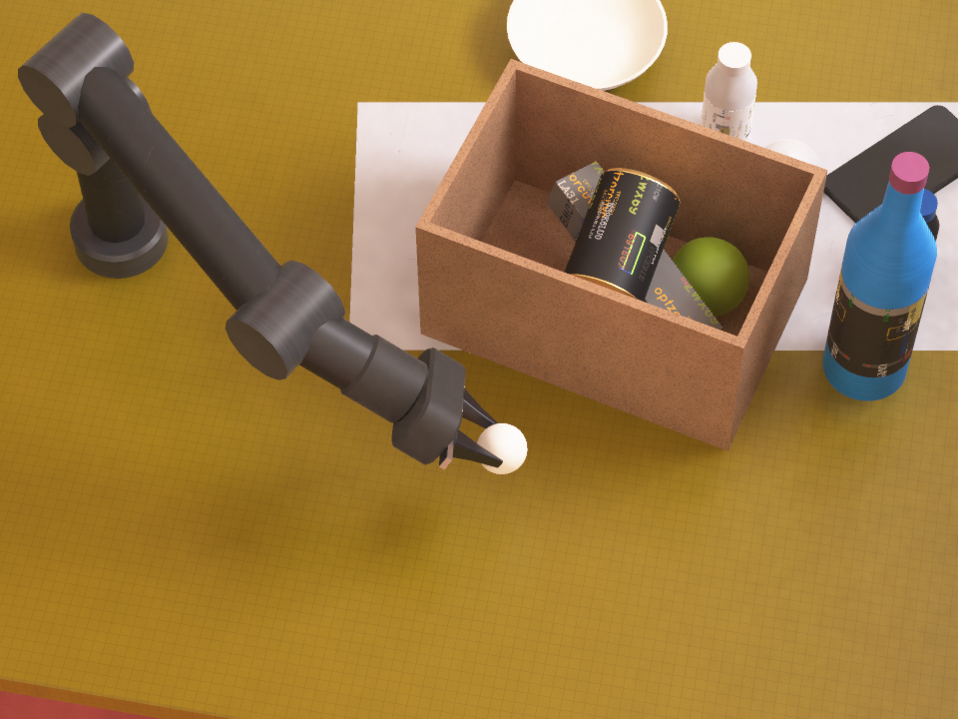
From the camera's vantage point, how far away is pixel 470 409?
7.052 feet

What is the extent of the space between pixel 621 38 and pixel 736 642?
655 millimetres

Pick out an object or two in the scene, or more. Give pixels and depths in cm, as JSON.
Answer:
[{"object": "bowl", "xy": [589, 38], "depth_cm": 249.4}, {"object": "ball", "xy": [504, 446], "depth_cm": 212.3}]

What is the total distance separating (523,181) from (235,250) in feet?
1.349

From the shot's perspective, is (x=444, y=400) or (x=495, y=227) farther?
(x=495, y=227)

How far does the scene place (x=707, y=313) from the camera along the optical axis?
223.5cm

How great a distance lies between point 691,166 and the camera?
226.8 cm

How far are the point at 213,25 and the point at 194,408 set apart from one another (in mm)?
440

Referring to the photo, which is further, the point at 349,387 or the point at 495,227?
the point at 495,227

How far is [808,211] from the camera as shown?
2.183m

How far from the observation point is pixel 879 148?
2.415m

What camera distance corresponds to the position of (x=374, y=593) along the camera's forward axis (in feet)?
7.149

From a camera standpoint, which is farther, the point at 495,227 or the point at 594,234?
the point at 495,227

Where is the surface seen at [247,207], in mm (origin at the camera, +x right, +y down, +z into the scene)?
(-217, -143, 2394)

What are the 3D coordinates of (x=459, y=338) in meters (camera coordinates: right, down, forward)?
(-0.018, -0.019, 2.294)

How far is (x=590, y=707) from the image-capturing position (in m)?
2.122

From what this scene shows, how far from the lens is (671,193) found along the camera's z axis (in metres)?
2.216

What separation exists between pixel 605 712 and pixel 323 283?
0.427 metres
